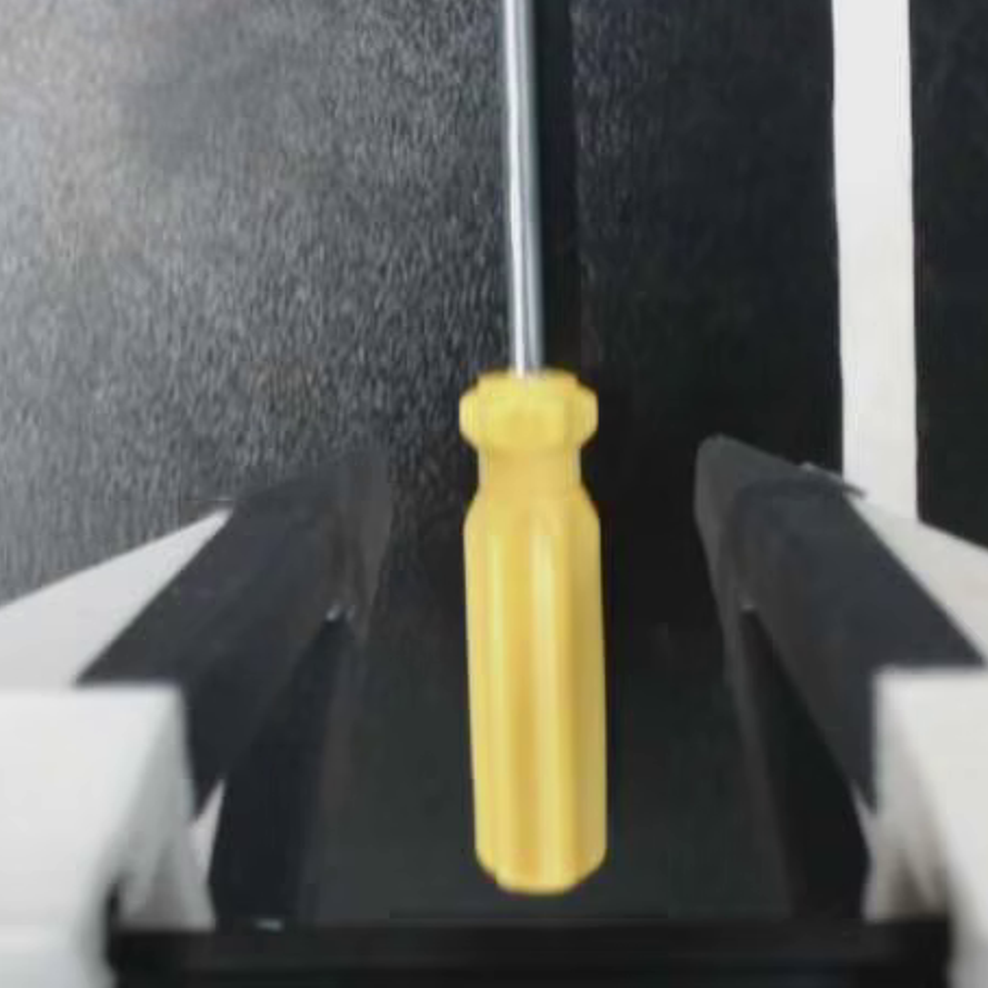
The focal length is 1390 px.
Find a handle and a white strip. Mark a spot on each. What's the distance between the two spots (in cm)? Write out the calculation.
Handle: at (534, 638), depth ≈ 16.9 cm
White strip: at (871, 186), depth ≈ 17.2 cm
Gap in the image plane ≈ 7.0 cm
Depth gap = 17.2 - 16.9 = 0.3 cm
Straight-line distance = √(gap in the image plane² + depth gap²) = √(7.0² + 0.3²) = 7.0 cm
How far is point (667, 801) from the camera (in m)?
0.191
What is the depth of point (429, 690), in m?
0.191
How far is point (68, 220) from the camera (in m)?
0.182
